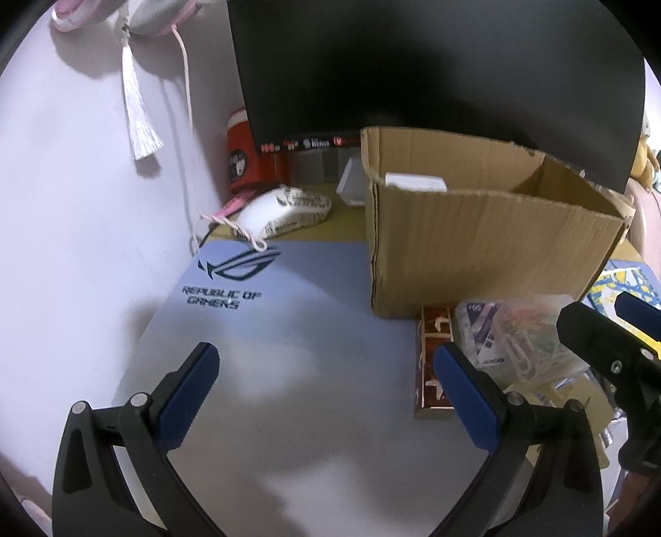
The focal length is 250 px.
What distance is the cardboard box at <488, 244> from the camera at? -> 4.9 inches
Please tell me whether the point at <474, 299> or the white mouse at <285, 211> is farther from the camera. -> the white mouse at <285, 211>
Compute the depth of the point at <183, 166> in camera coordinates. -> 11.1 inches
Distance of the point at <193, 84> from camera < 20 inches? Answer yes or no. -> yes
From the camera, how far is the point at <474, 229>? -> 4.7 inches
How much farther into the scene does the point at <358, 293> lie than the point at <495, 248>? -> 3.2 inches
